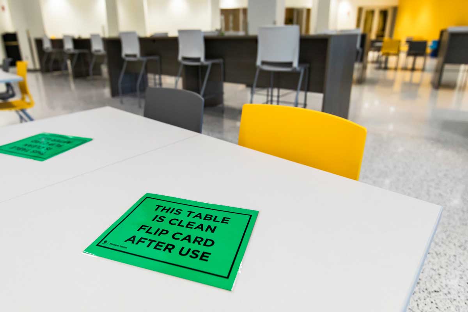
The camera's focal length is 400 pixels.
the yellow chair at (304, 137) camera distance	130 centimetres.
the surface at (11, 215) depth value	94 centimetres.
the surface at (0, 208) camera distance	97 centimetres.
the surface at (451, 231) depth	188 centimetres.
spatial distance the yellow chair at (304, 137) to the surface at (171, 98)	66 centimetres.
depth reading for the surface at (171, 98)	171 centimetres.
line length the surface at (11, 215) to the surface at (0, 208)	5 centimetres.
